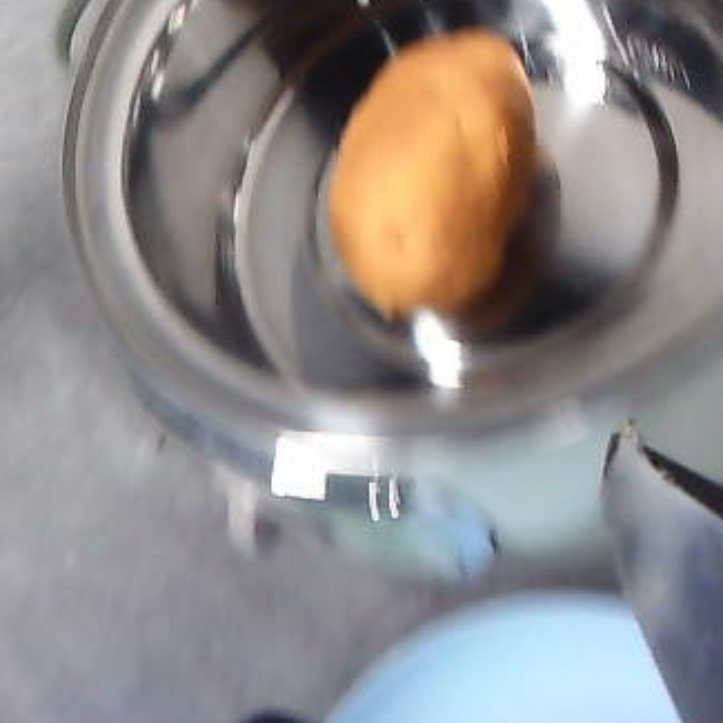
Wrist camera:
(1) Robot, how far forward along the gripper's pointing direction is the open steamer at (x=199, y=381) from your fingertips? In centimeters, please. Just the number.
Solution: 12.9
(2) Robot, how far forward along the gripper's pointing direction is the plate at (x=530, y=715) from your fingertips? In centimeters, please. Just the number.
Solution: 13.1
(3) Robot, how far forward along the gripper's pointing direction is the potato at (x=430, y=172) from your fingertips? In centimeters, please. Just the number.
Solution: 17.8
(4) In the camera on the hand, the plate at (x=530, y=715) is how much up or down from the gripper center line? In centimeters, please.
Solution: down: 17.6
(5) do i go right to grab the open steamer at (x=199, y=381)?
Solution: No
(6) how far sideways is the potato at (x=430, y=172) from the tool tip
In centimeters, please.
Solution: right: 5.3
(7) Lateral shift needed to align the end effector with the plate at (x=530, y=715)? In centimeters, please.
Solution: right: 8.7
